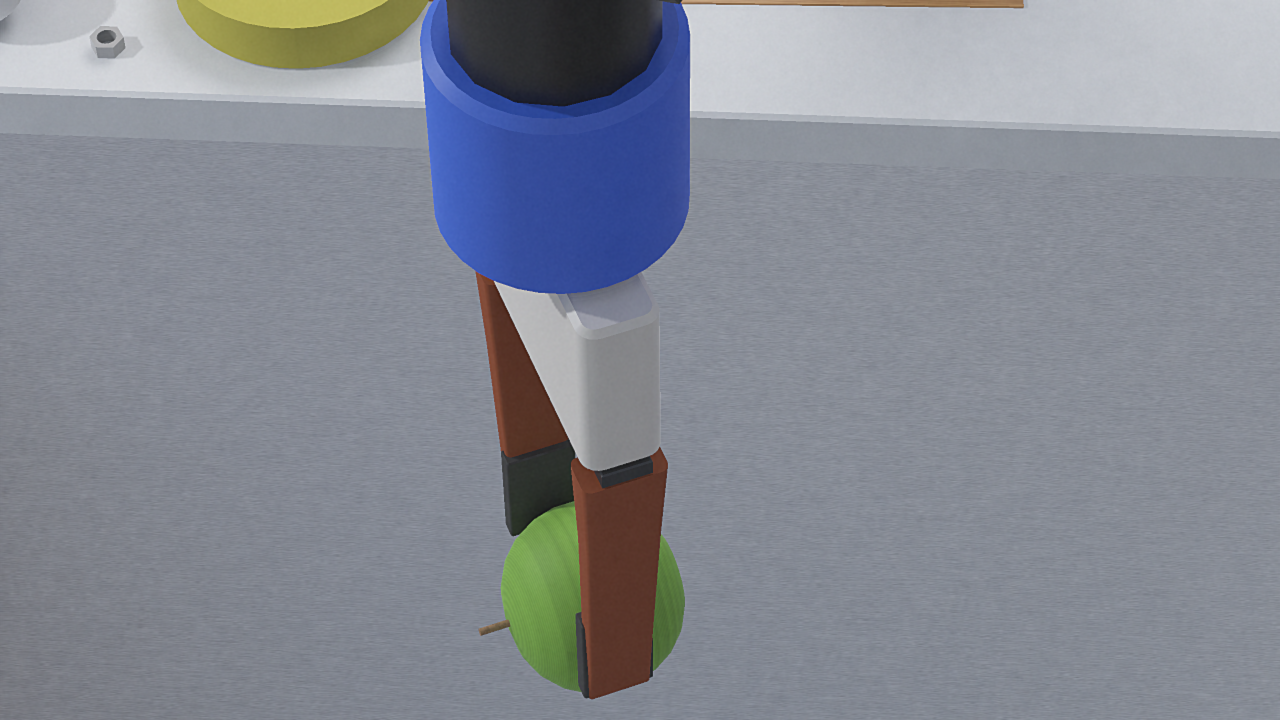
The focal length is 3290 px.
Camera-wise, the spot at pixel (625, 489) or the nut at pixel (106, 36), which is closer? The spot at pixel (625, 489).
Which is further into the scene, the spot at pixel (662, 617) or the spot at pixel (753, 151)? The spot at pixel (753, 151).
Let me know the depth of the spot at pixel (168, 535). 2.41 meters.
Let me know the depth of the spot at pixel (793, 62). 1.40 meters.
From where this photo was taken, how far away is the spot at pixel (612, 434)? 0.93 meters.
Say whether the spot at pixel (477, 194) is located less than 0.4 meters from the camera that shot this. Reply YES or NO. NO.
Please give distance of the spot at pixel (477, 194) from the spot at pixel (793, 62). 0.54 meters.
What is the true 3D distance from the nut at pixel (106, 36) to the spot at pixel (625, 489)? 0.54 meters.
